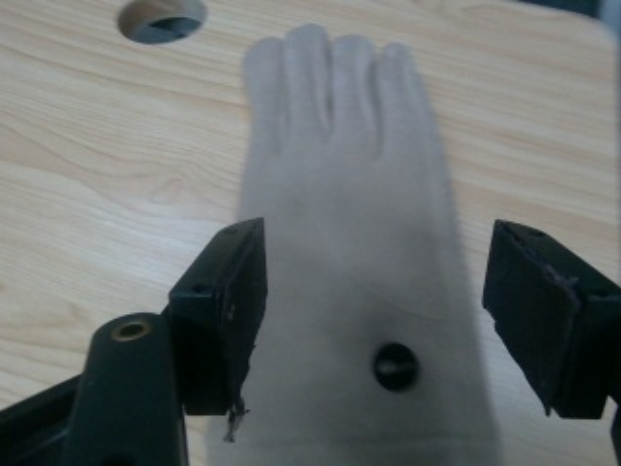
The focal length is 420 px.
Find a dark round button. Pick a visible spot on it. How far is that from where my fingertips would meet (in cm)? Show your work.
Where the fingertips would meet: pixel (368, 257), depth ≈ 11.2 cm
Dark round button: pixel (394, 364), depth ≈ 12.9 cm
Ahead = object depth - fingertip depth = 12.9 - 11.2 = 1.7 cm
Right of the fingertips ≈ 1.0 cm
Down from the fingertips ≈ 3.4 cm
Total distance = √(ahead² + right² + down²) = √(1.7² + 1.0² + 3.4²) = 3.9 cm
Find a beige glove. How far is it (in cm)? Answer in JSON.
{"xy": [346, 185], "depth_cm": 15.9}
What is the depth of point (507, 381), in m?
0.140
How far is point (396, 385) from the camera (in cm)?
12.7
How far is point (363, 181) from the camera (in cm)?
16.0
